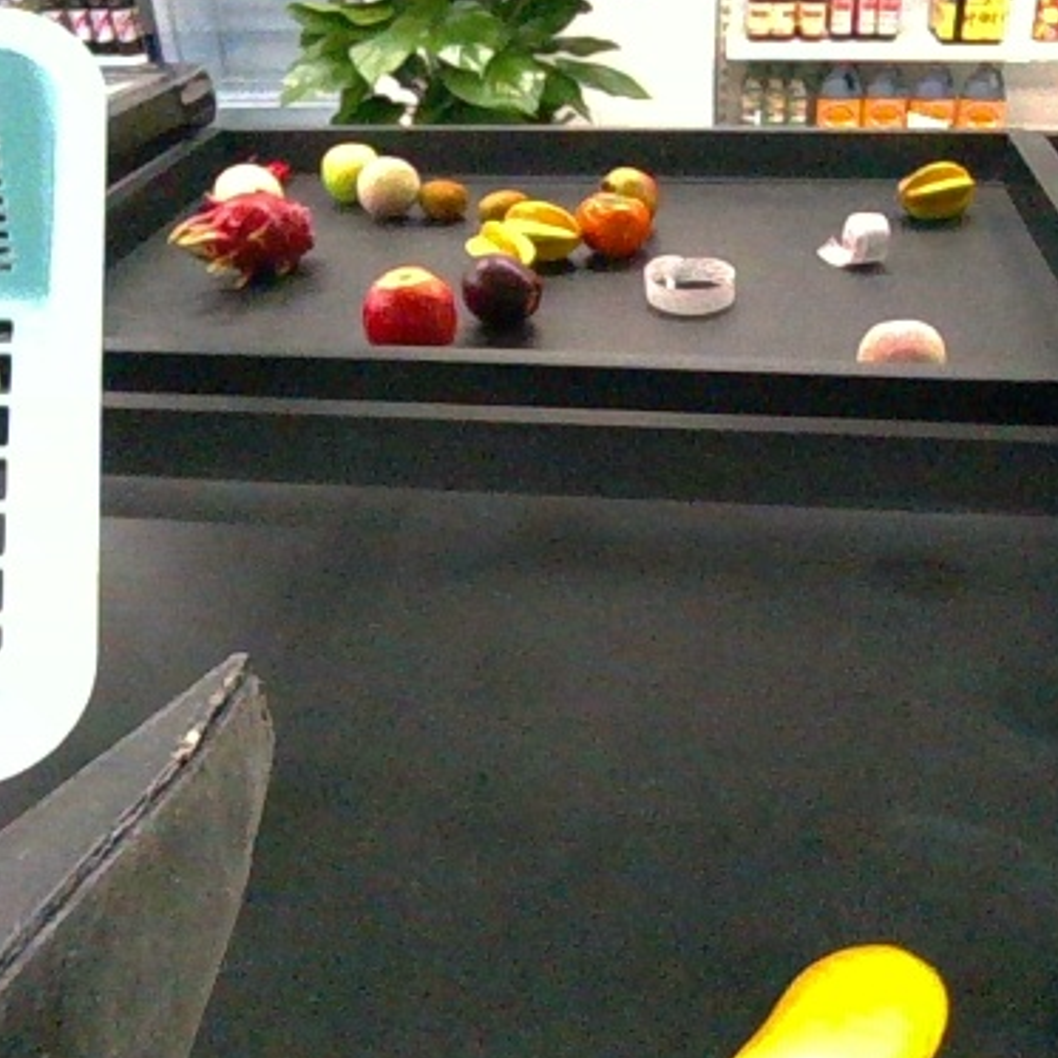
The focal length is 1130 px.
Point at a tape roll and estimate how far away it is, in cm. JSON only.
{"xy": [690, 285], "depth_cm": 122.4}
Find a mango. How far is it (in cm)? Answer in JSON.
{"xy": [843, 1028], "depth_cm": 47.8}
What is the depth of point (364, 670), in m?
0.746
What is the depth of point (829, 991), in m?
0.496
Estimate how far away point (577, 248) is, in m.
1.344
